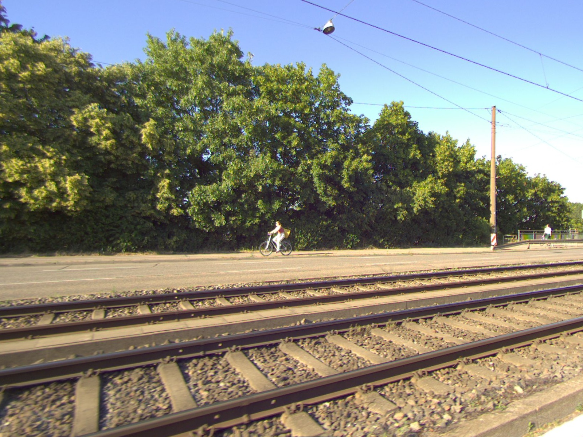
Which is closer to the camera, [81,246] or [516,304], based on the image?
[516,304]

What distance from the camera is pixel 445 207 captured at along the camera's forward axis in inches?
1116

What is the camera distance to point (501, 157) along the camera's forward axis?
119 ft

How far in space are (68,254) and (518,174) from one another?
127ft

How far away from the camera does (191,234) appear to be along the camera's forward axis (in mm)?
20656

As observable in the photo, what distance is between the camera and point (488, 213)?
103 feet

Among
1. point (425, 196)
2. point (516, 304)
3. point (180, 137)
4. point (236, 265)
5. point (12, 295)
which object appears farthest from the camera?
point (425, 196)

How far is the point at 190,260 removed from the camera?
16732mm

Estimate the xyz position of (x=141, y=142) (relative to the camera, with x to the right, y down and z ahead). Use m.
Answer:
(-7.81, -3.81, 19.40)

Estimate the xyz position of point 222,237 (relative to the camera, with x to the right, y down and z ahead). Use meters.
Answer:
(-4.03, 1.10, 21.41)

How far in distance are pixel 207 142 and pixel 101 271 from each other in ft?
35.6

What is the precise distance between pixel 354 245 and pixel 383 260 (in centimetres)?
887

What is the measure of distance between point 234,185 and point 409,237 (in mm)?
14014

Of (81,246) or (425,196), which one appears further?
(425,196)

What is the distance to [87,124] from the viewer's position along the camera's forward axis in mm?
18348

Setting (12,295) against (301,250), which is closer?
(12,295)

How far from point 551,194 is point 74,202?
4233cm

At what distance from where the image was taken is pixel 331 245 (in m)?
23.4

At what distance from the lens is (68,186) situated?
16.7m

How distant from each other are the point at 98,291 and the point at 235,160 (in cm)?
1317

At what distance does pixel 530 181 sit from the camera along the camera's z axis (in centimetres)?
3805

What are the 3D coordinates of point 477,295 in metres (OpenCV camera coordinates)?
(3.74, 1.48, 6.94)

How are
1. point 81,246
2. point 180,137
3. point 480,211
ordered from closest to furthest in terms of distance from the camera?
point 81,246, point 180,137, point 480,211
